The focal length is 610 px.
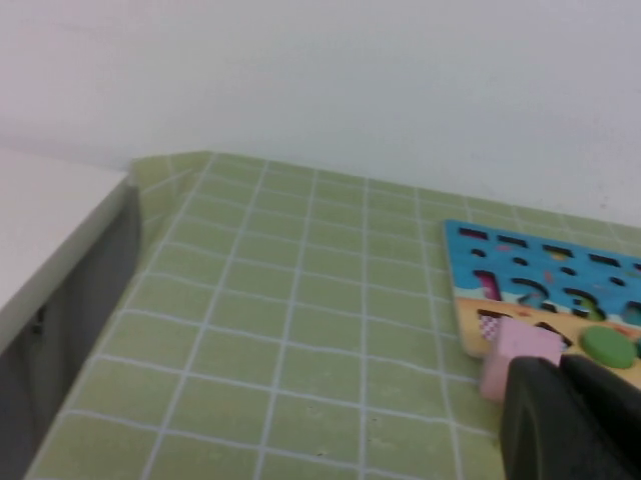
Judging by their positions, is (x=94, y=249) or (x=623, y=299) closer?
(x=623, y=299)

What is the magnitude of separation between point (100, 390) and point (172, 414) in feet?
0.127

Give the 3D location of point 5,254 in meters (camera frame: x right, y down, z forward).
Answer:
(-0.234, 0.006, 0.453)

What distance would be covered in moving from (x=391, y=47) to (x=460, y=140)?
114 mm

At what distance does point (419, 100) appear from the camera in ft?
1.907

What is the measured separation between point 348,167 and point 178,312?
0.298 metres

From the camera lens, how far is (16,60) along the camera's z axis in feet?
1.886

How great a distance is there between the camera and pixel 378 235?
51.3cm

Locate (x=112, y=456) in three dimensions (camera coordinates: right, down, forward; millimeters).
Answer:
(-93, 93, 271)

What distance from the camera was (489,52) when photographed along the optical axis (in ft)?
1.827

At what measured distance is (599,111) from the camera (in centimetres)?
58.0

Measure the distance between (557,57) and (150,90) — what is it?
0.378 metres

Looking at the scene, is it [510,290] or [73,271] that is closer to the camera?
[510,290]

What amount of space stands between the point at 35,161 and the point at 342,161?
0.300 meters

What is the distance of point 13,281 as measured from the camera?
42.7 centimetres

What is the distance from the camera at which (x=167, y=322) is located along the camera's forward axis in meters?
0.360

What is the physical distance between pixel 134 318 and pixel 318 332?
11.0cm

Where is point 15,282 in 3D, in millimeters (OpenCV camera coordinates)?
(-213, 25, 426)

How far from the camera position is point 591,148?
0.598m

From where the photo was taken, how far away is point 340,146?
1.992 ft
